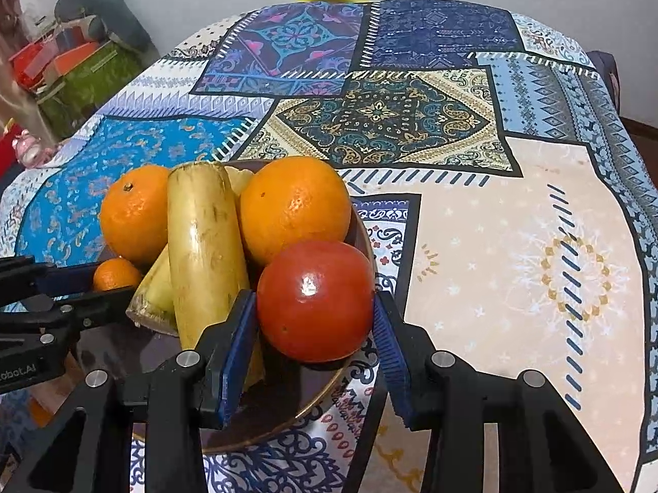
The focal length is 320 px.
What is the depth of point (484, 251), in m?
0.16
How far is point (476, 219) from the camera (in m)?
0.18
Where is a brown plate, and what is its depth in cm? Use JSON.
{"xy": [291, 388], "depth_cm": 12.6}
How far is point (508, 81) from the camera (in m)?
0.27
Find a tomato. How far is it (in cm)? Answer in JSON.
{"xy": [316, 290], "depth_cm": 10.6}
